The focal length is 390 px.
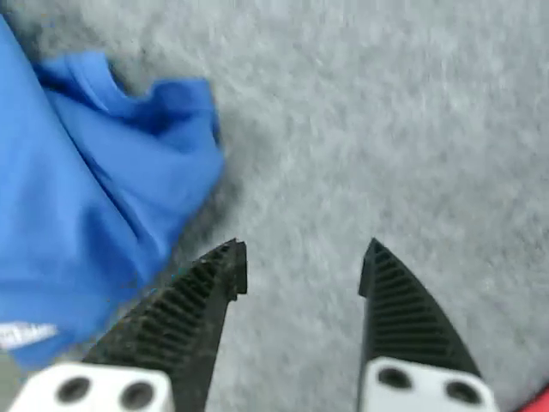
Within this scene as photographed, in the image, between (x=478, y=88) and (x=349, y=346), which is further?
(x=349, y=346)

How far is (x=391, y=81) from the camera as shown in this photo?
0.197 metres

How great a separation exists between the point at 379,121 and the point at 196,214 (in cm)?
10.9

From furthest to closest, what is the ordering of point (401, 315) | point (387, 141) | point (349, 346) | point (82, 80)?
point (349, 346)
point (387, 141)
point (82, 80)
point (401, 315)

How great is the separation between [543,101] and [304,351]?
0.623 ft

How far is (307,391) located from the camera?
9.69 inches

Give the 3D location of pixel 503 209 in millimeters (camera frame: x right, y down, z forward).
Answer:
(129, 4, 216)

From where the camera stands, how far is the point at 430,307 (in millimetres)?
97

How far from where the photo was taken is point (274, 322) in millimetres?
232

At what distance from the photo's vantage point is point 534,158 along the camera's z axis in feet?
0.687

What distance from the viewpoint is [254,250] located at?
21.9 cm

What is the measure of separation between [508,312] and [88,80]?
0.261m

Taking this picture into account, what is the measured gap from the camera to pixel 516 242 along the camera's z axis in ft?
0.728

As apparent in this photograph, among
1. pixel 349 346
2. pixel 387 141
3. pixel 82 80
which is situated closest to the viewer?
pixel 82 80

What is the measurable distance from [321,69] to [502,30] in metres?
0.090

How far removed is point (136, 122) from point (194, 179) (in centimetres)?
4.0

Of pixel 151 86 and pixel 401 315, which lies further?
pixel 151 86

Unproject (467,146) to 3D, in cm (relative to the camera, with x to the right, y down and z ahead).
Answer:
(10.4, -2.9, 20.6)

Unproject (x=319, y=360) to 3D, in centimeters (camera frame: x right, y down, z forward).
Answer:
(3.0, 9.7, 23.9)

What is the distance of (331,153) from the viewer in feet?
0.675

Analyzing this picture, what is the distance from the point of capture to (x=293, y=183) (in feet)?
0.688

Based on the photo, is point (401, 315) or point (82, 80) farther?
point (82, 80)

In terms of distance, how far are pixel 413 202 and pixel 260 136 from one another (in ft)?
0.296
